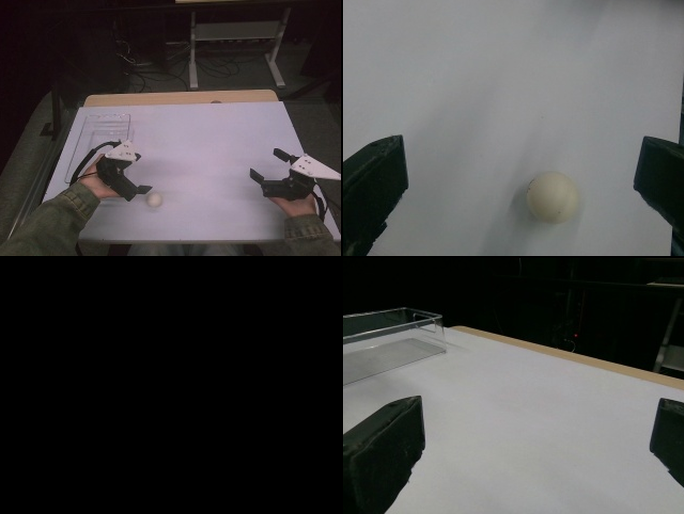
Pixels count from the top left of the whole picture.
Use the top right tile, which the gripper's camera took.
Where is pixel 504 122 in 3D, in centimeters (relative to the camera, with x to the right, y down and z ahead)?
(-0.9, -0.6, 23.9)

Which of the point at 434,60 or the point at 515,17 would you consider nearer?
the point at 434,60

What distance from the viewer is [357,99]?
247 millimetres

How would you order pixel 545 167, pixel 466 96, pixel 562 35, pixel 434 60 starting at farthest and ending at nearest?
pixel 562 35 → pixel 434 60 → pixel 466 96 → pixel 545 167

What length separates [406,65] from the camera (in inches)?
10.61

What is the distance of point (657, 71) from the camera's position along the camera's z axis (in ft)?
0.899

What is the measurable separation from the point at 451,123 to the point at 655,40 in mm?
267

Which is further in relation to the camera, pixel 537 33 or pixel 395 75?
pixel 537 33

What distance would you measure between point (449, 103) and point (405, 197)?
103 millimetres

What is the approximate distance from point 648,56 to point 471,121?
0.222 metres

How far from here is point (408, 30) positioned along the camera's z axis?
29.4 cm

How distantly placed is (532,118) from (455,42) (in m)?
0.140

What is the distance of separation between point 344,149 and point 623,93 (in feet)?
0.967

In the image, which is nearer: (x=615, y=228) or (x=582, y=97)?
(x=615, y=228)

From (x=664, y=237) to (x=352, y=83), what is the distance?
344 mm

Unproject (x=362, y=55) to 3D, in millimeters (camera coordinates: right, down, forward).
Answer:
(-185, -89, 274)

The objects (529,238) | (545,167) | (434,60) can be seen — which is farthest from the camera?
(434,60)

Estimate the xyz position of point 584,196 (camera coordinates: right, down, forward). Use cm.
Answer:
(6.2, 6.0, 21.0)

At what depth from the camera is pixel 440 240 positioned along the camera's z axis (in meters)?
0.190

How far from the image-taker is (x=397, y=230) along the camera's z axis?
0.191m

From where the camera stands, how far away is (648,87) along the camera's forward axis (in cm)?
26.3

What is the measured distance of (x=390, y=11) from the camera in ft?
1.017

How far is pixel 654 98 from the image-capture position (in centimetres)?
25.7
